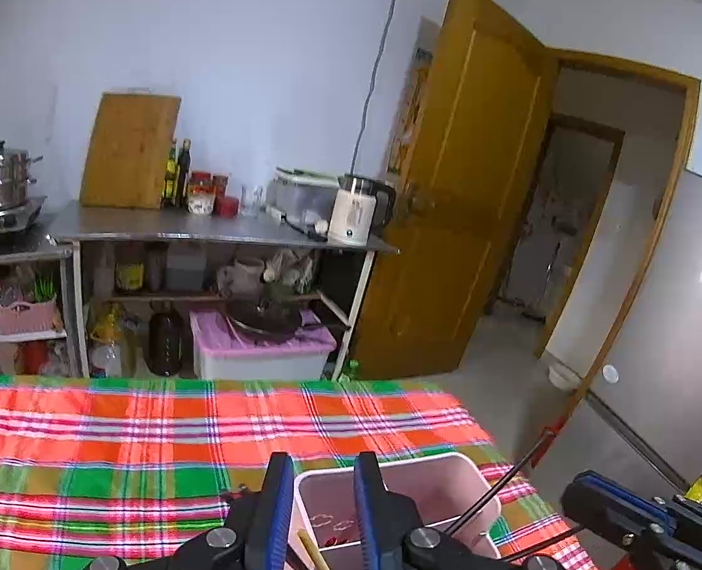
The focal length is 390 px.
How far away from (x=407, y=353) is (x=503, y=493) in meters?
1.54

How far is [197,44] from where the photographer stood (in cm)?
122.1

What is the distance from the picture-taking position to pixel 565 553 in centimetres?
33.3

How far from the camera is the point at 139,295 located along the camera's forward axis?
132.2 cm

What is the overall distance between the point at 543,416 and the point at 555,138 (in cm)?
253.0

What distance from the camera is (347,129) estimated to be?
1.68m

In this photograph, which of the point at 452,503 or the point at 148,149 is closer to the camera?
the point at 452,503

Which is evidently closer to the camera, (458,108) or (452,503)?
(452,503)

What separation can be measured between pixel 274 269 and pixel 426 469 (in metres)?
1.38

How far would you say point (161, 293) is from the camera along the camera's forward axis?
4.511 feet

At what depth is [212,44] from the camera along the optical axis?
1248 millimetres

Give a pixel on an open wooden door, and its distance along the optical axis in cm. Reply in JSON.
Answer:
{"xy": [457, 188], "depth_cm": 165.7}

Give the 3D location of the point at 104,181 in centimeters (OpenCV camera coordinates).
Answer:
(-90.3, -43.9, 120.7)

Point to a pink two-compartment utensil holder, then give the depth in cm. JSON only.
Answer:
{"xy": [464, 477], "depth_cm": 27.4}

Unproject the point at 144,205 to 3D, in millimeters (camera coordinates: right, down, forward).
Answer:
(-761, -331, 1292)

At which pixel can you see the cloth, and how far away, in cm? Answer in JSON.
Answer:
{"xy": [80, 490], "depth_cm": 26.6}

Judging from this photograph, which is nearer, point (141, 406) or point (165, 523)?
point (165, 523)

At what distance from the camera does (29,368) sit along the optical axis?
1038 mm

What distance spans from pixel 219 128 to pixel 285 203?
0.42 m

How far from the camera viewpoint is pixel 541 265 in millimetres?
3760
